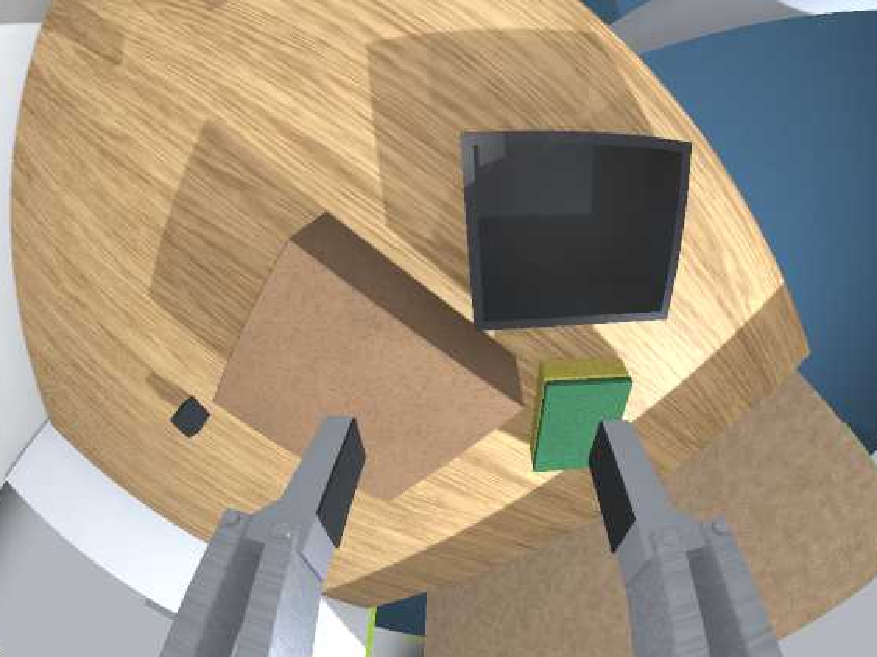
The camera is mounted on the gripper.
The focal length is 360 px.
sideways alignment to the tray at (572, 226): 5 cm to the right
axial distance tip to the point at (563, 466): 11 cm
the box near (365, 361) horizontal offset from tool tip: 6 cm to the left
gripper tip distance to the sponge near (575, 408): 15 cm
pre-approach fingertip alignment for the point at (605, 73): 7 cm to the right / 13 cm up
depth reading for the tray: 20 cm
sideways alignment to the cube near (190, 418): 27 cm to the left
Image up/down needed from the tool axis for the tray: up
